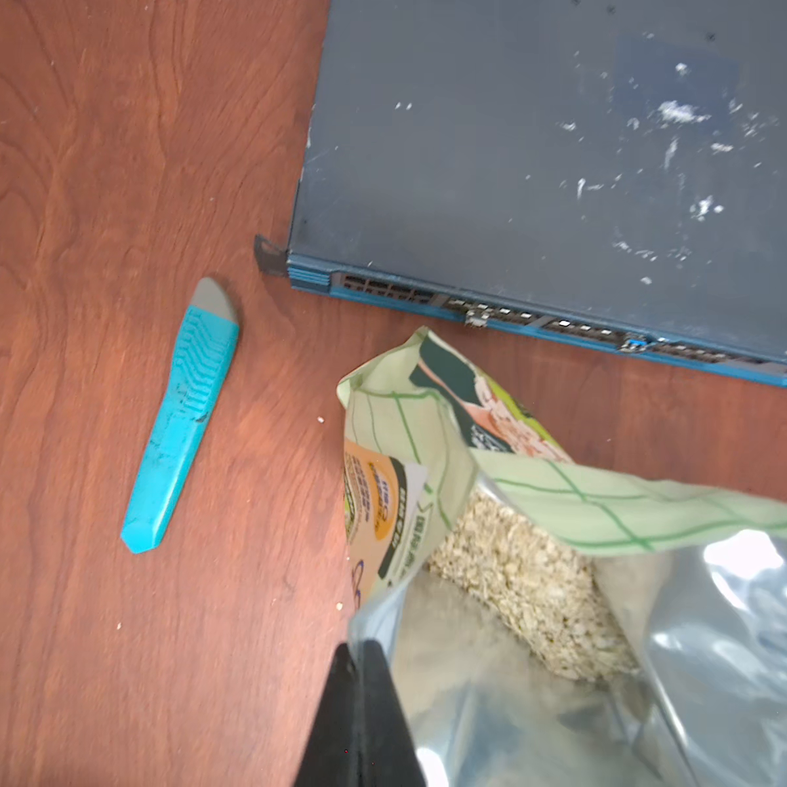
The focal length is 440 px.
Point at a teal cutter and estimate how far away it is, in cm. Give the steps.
Pixel: (207, 332)
Edges: (159, 412), (205, 425)
Apparent size = √((205 - 159)² + (425 - 412)²) = 48 px
True size ≈ 2.8 cm
Distance = focal length · true size / apparent size = 440 · 2.8 / 48 = 25.7 cm
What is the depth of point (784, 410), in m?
0.318
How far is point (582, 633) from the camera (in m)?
0.208
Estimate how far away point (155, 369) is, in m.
0.279
